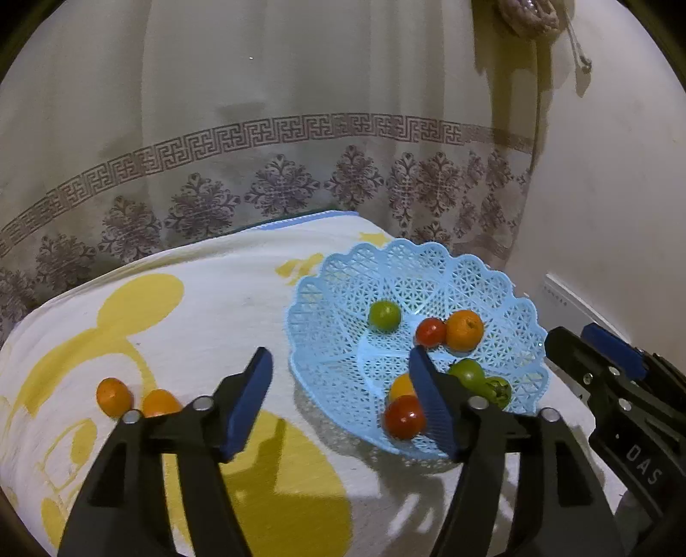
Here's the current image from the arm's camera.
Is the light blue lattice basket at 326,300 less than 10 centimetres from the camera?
No.

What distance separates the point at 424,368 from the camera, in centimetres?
9.7

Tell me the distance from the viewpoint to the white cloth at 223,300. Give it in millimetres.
284

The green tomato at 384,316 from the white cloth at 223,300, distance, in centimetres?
18.4

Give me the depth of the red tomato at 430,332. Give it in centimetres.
21.8

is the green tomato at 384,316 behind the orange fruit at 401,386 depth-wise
Yes.

